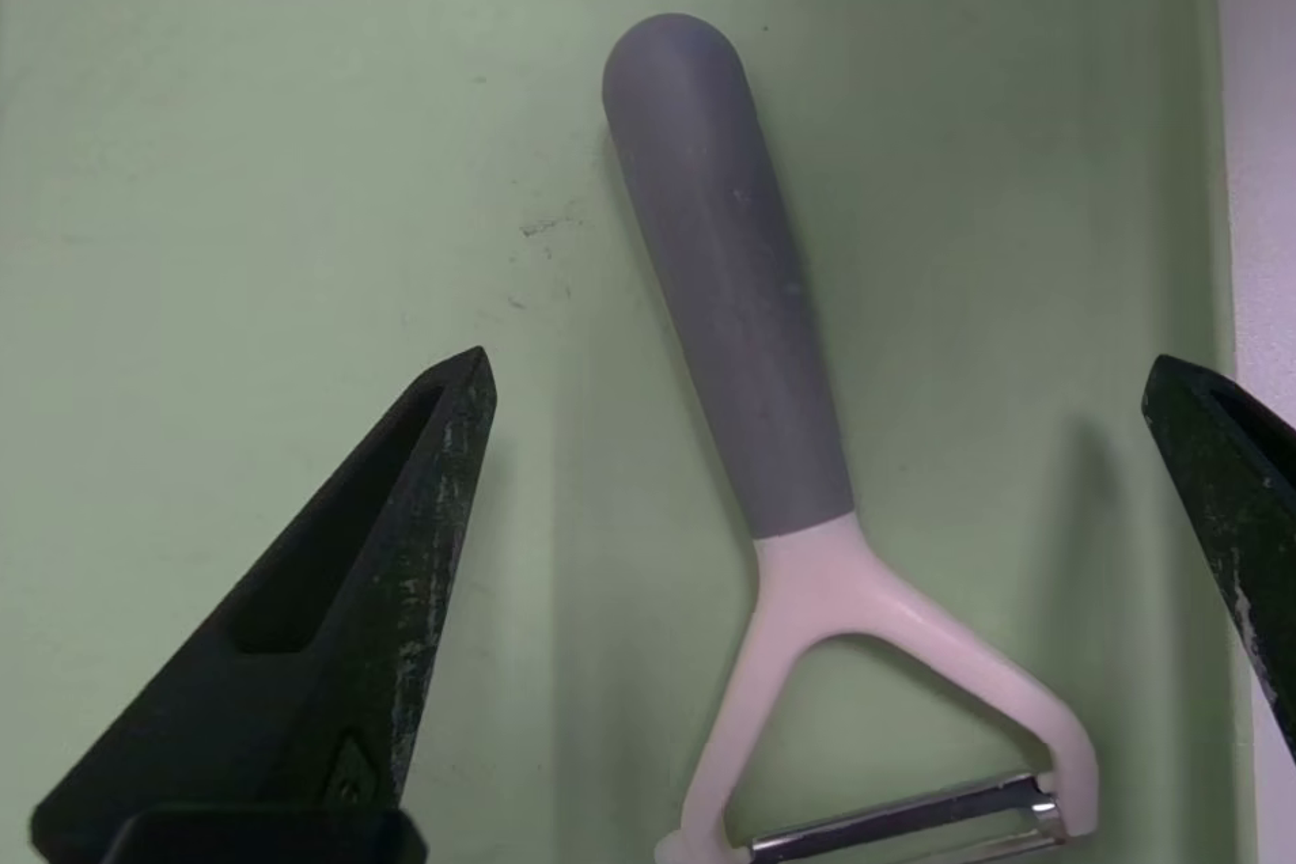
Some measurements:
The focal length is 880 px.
Any idea how wide the handle is?
a. 3.9 centimetres b. 2.1 centimetres c. 6.9 centimetres

b.

Give me the range from the camera to the handle.
a. 45.2 centimetres b. 24.5 centimetres c. 13.3 centimetres

c.

From the image, estimate how long the handle really is.
a. 8.2 centimetres b. 3.8 centimetres

a.

